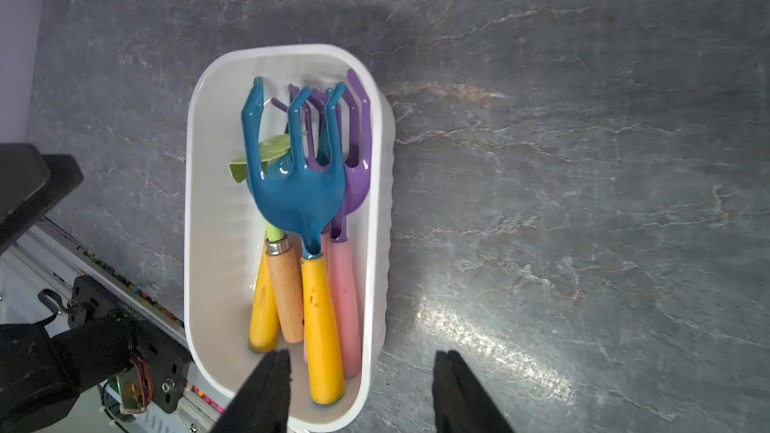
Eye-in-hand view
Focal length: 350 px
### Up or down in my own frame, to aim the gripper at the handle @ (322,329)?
Go down.

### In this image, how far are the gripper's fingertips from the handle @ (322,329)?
Something like 163 millimetres.

